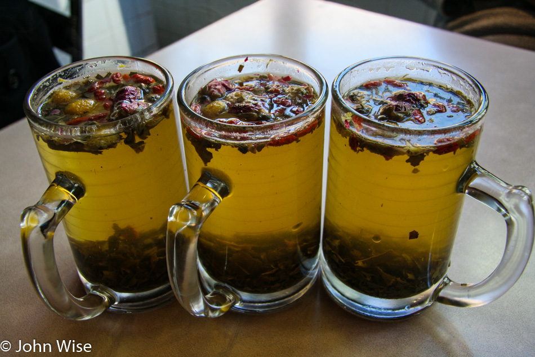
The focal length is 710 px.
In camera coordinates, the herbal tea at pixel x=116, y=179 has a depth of 37 cm.
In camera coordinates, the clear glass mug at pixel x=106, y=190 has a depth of 37 cm.
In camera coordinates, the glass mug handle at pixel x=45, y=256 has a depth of 35 cm.
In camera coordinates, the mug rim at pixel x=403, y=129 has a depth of 34 cm.
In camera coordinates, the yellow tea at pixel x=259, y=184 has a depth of 36 cm.
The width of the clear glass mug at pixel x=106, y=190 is 7 cm.
